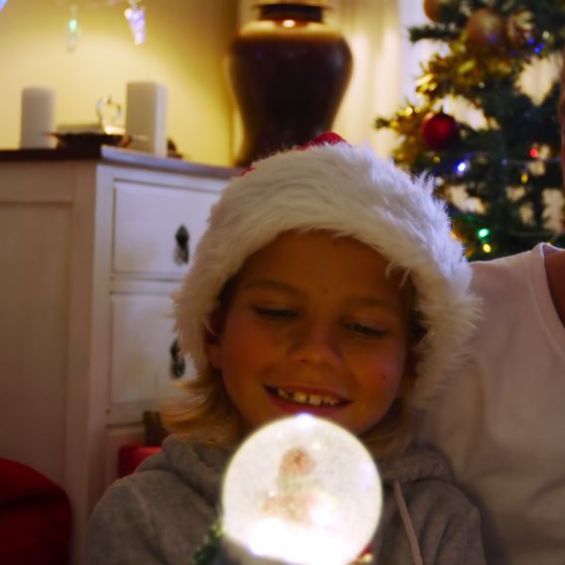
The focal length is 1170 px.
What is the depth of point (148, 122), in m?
2.871
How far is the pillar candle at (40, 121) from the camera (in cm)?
281.6
